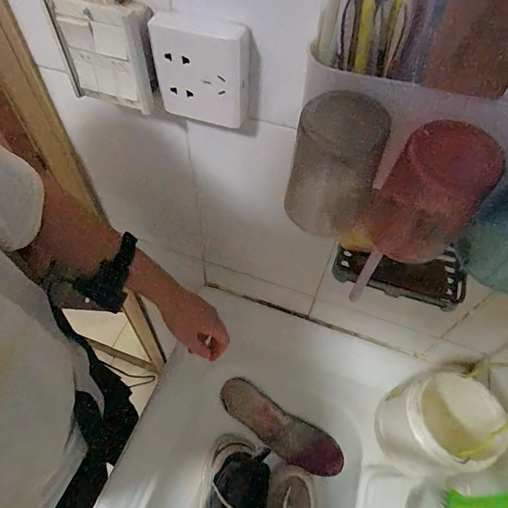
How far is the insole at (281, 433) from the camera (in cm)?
66.7
